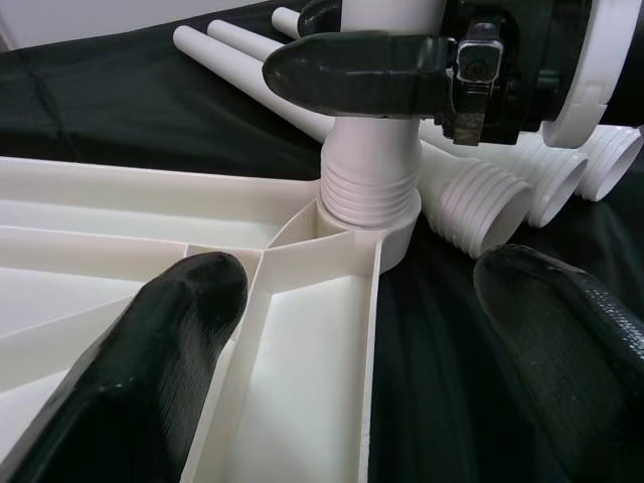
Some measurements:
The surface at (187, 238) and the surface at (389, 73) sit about 16.2 centimetres from each other.
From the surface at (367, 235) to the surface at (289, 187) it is 5.5 centimetres.
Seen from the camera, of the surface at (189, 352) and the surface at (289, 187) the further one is the surface at (289, 187).
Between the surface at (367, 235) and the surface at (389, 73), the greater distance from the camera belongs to the surface at (367, 235).
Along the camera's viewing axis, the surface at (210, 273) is 8.5 centimetres out.
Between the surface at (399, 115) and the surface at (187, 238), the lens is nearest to the surface at (399, 115).
